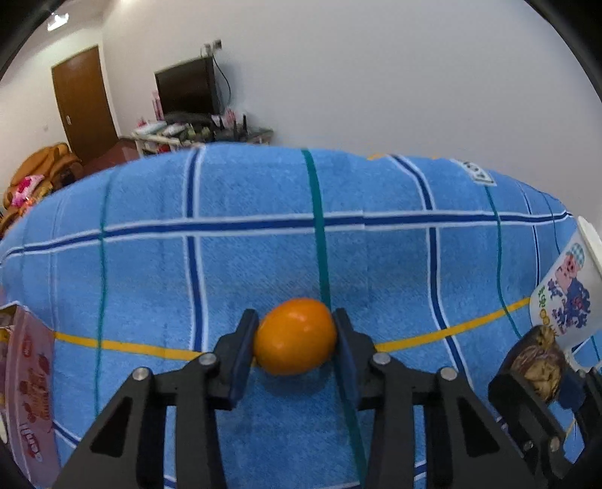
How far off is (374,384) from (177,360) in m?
0.104

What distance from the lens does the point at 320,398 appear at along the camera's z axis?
0.103m

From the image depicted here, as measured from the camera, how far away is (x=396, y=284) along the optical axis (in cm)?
13.5

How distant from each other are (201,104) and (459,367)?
1.747 metres

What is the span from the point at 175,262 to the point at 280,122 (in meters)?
1.320

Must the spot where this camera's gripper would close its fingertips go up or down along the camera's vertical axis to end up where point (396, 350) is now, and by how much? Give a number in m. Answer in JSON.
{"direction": "down", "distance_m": 0.020}

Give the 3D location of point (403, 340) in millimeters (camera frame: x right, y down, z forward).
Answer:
(66, 51, 122)

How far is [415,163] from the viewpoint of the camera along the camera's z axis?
0.146m

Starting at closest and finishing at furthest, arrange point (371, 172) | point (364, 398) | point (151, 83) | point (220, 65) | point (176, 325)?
point (364, 398)
point (176, 325)
point (371, 172)
point (220, 65)
point (151, 83)

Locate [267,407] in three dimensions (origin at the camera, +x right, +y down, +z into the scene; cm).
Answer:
(-1.4, 7.7, 9.9)

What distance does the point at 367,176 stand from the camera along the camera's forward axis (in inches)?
5.54

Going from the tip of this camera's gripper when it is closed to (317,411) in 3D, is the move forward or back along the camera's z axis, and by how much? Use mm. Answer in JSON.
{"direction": "back", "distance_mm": 32}

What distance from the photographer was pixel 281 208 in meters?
0.134

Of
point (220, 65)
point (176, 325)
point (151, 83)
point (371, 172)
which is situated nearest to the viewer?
point (176, 325)

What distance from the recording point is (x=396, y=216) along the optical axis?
133 mm

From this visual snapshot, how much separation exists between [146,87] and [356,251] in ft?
9.361

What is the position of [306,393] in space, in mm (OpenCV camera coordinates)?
(6, 70, 105)

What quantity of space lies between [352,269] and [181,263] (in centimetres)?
10.3

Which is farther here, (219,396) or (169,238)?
(169,238)

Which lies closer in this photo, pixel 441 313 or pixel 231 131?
pixel 441 313

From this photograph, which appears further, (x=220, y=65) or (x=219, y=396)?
(x=220, y=65)

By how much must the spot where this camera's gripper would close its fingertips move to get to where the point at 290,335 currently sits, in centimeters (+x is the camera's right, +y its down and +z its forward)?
(-0.1, -0.2, -3.8)

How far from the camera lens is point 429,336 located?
0.122 m

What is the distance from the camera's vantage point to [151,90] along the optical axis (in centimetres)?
157.6

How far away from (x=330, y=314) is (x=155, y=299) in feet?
0.350

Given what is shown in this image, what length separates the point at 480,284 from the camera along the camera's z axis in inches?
5.35

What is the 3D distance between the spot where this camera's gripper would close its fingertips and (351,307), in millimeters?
35
